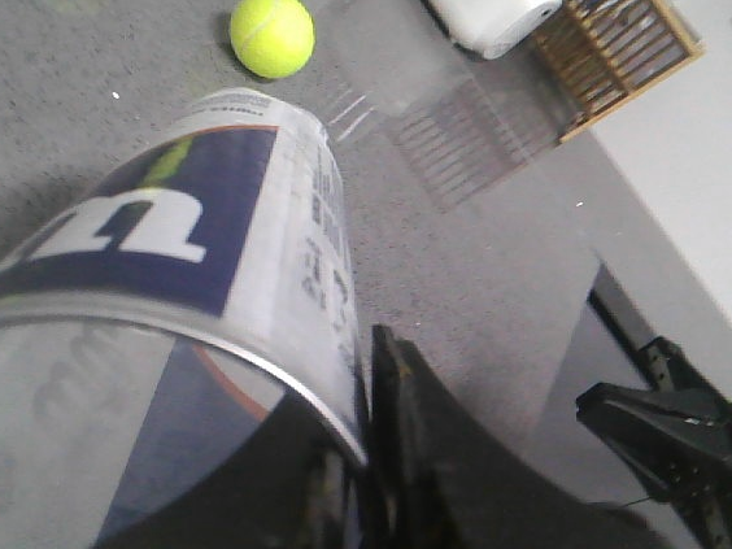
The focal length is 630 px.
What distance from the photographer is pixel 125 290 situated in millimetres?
87

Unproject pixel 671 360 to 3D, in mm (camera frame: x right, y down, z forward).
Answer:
(187, 52, 398)

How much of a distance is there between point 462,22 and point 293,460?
3.164ft

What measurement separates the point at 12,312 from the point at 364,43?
0.67m

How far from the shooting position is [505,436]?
52.8 cm

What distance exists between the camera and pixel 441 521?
0.07 meters

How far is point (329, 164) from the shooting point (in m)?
0.18

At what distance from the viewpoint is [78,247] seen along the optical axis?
96mm

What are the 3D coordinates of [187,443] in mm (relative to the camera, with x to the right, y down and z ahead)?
(-41, 38, 148)

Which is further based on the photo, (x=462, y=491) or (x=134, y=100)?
(x=134, y=100)

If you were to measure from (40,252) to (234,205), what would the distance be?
0.108 feet

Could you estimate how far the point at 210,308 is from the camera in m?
0.09

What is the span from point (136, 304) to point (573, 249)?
0.88 metres

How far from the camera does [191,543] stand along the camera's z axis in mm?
61

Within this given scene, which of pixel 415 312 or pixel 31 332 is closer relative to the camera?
pixel 31 332

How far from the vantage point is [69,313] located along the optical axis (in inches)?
3.29

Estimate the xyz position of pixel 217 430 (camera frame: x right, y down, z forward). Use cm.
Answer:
(-3.5, 3.6, 15.0)

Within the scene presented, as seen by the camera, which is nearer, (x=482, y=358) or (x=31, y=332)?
(x=31, y=332)

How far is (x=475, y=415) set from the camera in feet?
1.67

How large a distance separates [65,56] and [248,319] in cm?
34.4

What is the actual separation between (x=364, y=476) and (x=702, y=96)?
58.17 inches

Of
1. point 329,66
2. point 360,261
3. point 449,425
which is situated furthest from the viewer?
point 329,66

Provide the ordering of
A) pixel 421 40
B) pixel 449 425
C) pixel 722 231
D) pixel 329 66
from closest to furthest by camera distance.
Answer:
pixel 449 425 → pixel 329 66 → pixel 421 40 → pixel 722 231
